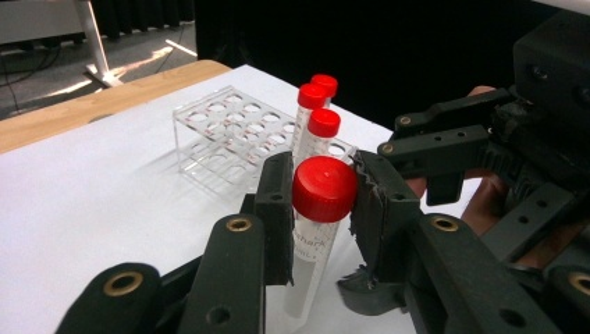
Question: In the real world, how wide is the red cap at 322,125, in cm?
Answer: 2.0 centimeters.

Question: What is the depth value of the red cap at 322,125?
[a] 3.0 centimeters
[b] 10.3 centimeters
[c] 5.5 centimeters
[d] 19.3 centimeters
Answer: d

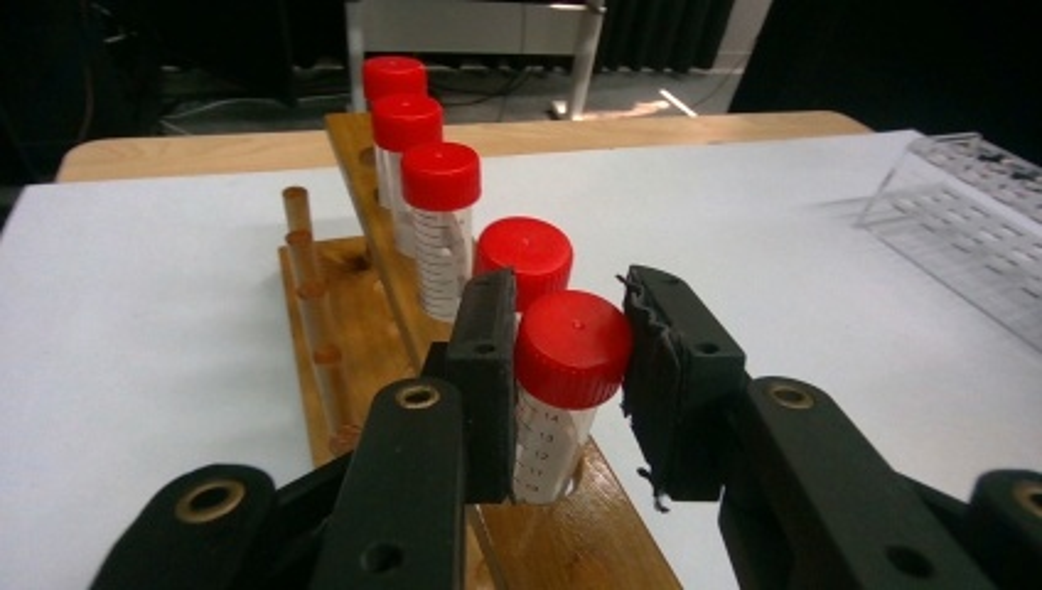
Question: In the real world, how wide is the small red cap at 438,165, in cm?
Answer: 1.9 centimeters.

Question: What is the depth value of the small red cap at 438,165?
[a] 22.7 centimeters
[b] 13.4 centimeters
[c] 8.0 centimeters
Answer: b

